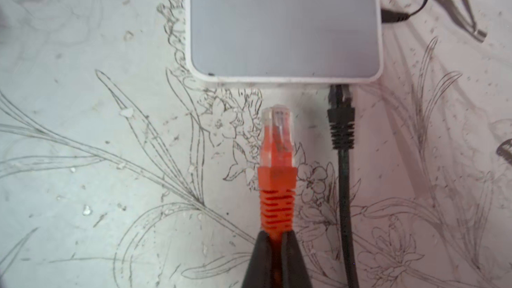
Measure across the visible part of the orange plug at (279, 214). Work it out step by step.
True size ~ 1.2 cm
Edges: (260, 214), (293, 214)
Size in pixels = 293 - 260 = 33 px
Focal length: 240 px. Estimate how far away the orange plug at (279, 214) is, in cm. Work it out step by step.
Distance = focal length * true size / size in pixels = 240 * 1.2 / 33 = 8.7 cm
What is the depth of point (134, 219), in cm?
11.7
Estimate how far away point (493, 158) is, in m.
0.172
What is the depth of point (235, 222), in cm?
12.8
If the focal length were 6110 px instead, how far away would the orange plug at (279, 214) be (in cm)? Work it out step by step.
Distance = focal length * true size / size in pixels = 6110 * 1.2 / 33 = 222.2 cm
